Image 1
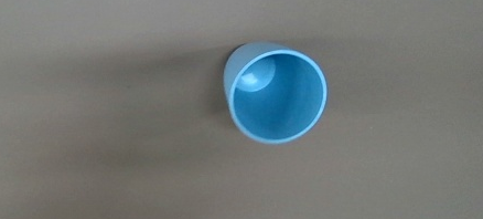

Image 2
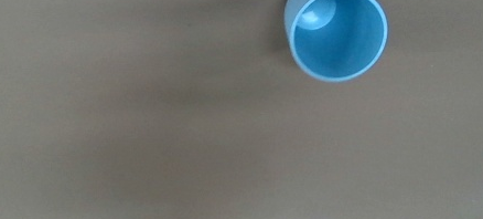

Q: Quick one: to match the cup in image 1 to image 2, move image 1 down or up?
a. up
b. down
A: a
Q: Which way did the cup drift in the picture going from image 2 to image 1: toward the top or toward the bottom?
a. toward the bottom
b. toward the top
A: a
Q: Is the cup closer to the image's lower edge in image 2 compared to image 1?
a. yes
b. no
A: b
